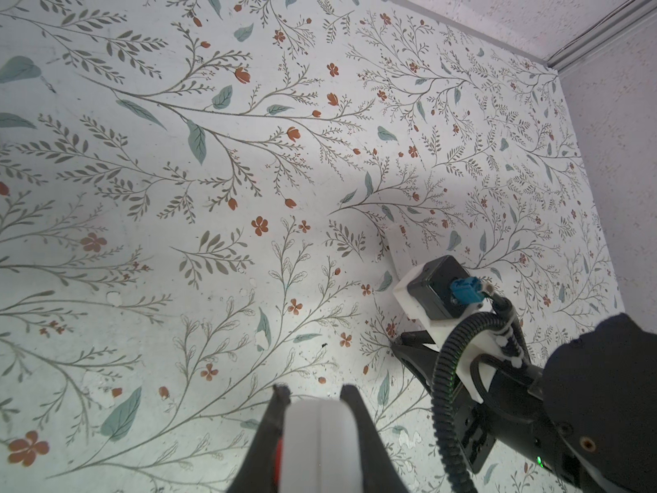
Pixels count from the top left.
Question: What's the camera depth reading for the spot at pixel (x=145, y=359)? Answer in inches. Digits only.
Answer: 8.0

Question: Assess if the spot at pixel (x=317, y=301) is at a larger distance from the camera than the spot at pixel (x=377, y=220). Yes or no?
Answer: No.

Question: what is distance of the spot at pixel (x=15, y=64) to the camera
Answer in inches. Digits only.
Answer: 7.8

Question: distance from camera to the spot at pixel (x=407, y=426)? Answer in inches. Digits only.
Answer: 11.6

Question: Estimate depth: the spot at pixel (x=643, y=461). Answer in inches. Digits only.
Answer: 3.9

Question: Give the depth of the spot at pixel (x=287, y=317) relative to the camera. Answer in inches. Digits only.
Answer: 10.1

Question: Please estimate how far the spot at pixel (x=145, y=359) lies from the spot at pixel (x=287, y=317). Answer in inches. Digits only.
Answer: 4.5

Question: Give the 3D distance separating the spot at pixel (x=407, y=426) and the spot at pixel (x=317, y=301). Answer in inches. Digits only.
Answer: 6.2

